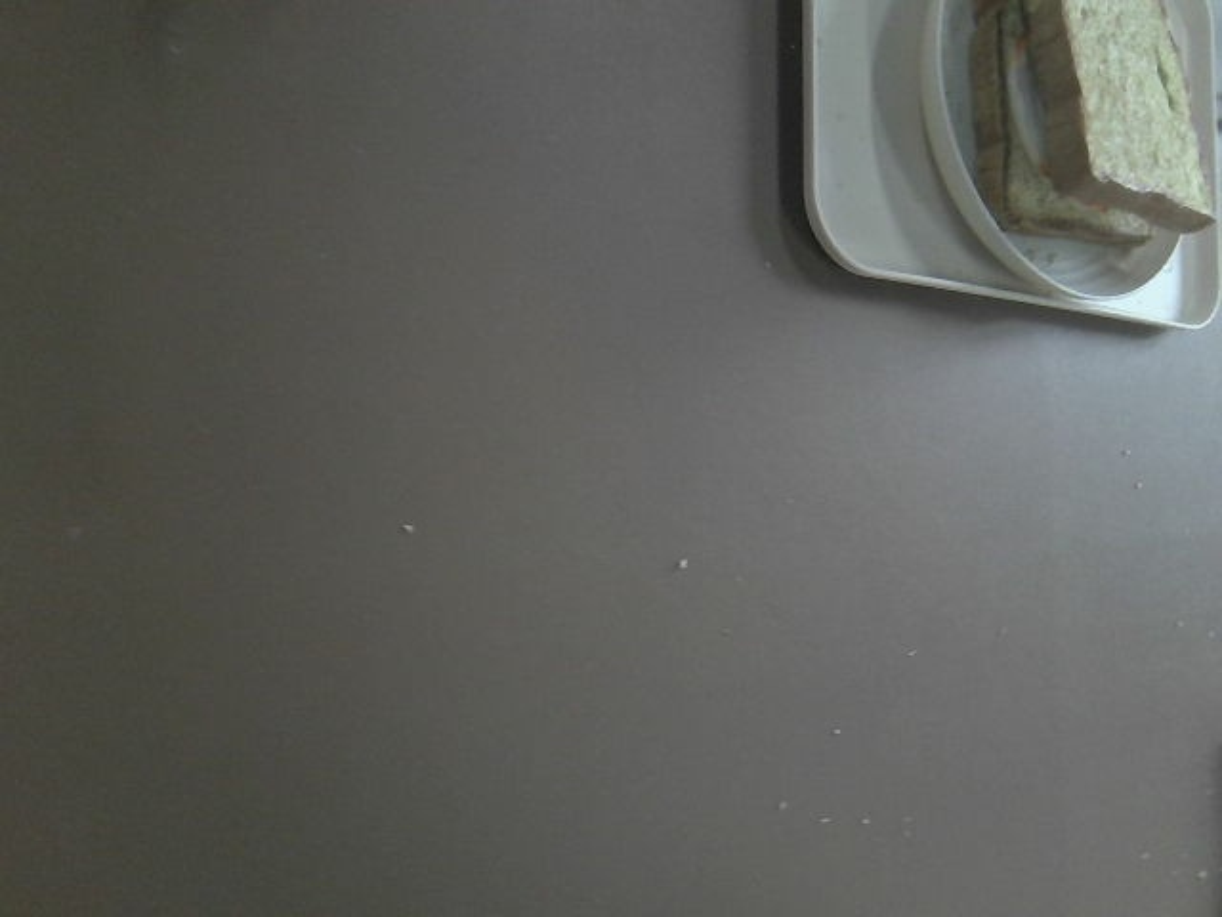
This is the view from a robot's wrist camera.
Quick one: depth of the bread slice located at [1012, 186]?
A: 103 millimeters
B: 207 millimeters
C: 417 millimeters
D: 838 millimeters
C
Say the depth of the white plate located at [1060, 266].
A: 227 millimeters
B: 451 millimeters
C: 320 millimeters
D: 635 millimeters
B
